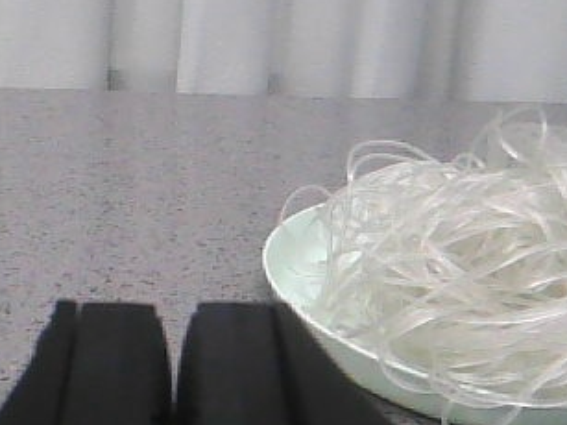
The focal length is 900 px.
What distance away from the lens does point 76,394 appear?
9.2cm

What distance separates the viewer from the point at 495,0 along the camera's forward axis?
74.7 centimetres

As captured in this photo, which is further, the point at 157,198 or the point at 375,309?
the point at 157,198

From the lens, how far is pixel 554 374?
0.921ft

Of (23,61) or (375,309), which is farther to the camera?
(23,61)

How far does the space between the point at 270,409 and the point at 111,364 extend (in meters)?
0.018

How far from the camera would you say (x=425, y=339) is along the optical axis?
0.299 m

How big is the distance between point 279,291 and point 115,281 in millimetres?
73

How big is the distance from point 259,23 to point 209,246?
331 mm

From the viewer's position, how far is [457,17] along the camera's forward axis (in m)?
0.765

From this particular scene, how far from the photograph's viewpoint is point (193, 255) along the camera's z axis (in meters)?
0.417

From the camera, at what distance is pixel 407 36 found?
0.733 metres

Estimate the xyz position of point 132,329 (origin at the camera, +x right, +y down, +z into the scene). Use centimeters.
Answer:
(-1.8, 1.4, 10.6)

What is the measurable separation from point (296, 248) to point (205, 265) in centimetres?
4.2

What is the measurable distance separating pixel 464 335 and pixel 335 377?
204 mm

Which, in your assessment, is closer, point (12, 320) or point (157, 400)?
point (157, 400)

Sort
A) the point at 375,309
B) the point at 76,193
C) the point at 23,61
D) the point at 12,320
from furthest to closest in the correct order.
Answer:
the point at 23,61 > the point at 76,193 > the point at 12,320 > the point at 375,309

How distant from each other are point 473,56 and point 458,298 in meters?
0.504

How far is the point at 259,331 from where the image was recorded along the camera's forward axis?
0.361 feet

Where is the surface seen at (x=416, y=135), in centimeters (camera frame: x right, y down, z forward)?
(9.1, -5.4, 64.1)

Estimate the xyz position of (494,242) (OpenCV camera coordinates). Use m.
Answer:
(0.069, 0.010, 0.312)

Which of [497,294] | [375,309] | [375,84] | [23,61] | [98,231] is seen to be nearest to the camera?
[497,294]

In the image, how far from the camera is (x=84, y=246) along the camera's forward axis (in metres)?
0.419
